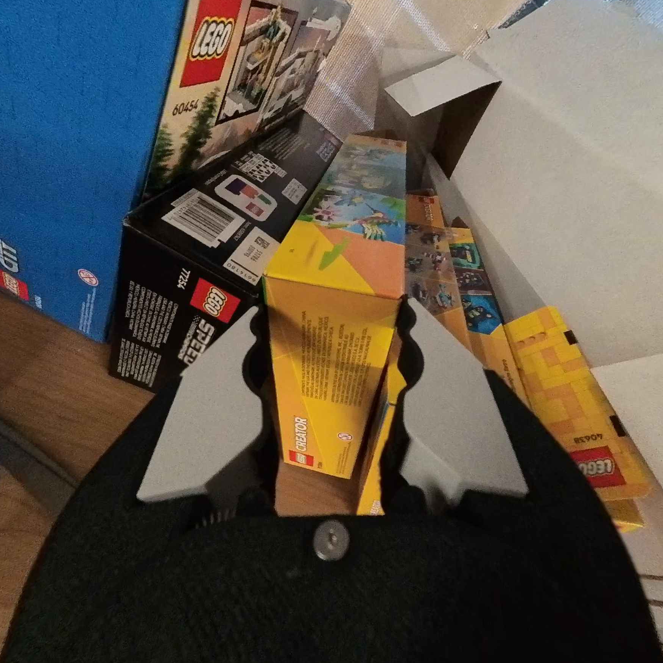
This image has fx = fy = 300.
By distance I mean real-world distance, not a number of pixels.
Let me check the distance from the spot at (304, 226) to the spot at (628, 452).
About 20.6 cm.
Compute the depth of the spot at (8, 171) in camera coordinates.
About 13.7 cm.
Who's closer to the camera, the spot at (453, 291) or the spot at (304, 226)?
The spot at (304, 226).
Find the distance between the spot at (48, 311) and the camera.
About 20.6 cm.
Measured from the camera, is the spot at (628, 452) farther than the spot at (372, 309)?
Yes.
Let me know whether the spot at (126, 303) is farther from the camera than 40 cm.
No.
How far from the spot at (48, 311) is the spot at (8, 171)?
About 10.0 cm.
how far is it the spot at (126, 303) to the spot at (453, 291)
About 18.7 cm.
